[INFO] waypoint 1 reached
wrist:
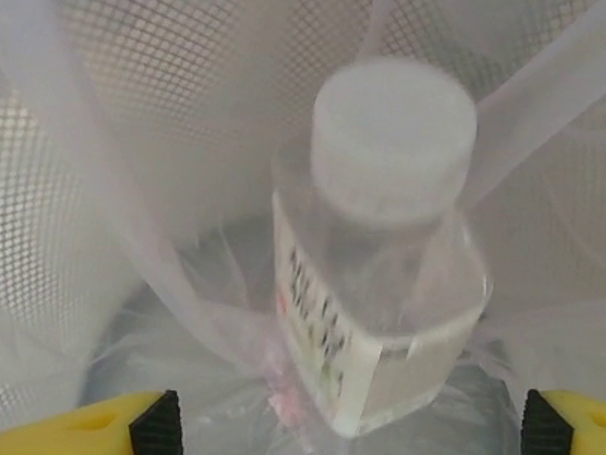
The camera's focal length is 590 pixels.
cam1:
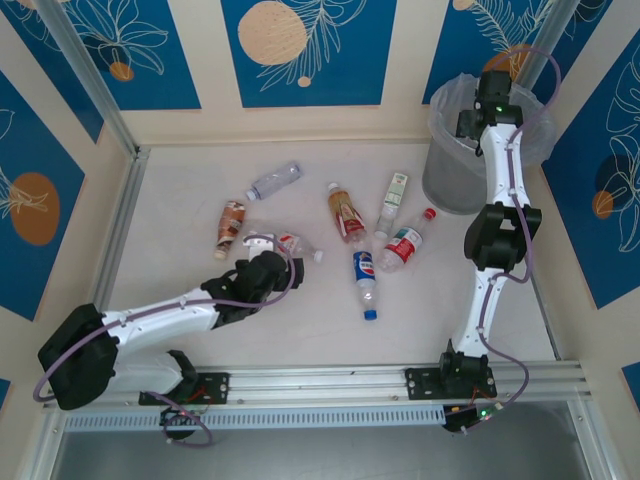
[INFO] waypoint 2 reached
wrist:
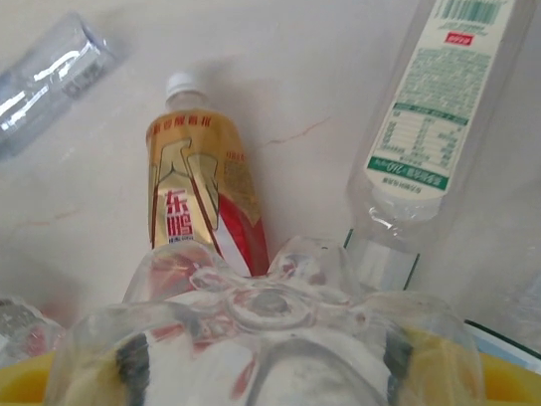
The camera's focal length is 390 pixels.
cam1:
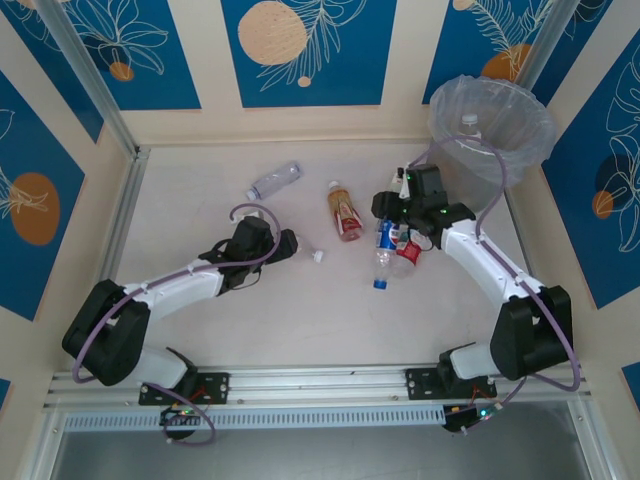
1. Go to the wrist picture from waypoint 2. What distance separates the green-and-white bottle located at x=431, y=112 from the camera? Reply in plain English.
It's about 203 millimeters away.
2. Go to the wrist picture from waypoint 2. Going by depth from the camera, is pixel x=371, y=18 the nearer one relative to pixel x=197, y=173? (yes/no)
no
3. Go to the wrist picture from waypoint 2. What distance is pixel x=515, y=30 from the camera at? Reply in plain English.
It's 205 millimeters away.
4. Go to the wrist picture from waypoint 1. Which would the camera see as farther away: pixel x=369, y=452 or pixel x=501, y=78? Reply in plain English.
Pixel x=369, y=452 sits farther back.
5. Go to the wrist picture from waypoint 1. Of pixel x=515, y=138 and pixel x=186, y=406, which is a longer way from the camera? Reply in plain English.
Farther: pixel x=186, y=406
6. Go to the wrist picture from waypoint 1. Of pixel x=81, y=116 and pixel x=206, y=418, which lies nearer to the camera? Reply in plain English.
Going with pixel x=81, y=116.
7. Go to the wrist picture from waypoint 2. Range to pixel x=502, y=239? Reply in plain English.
Depth: 235 millimeters.
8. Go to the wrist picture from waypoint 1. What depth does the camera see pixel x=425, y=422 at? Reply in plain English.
It's about 299 millimeters away.
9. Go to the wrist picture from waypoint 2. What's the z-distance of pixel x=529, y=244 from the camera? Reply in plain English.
The camera is 230 millimeters from pixel x=529, y=244.
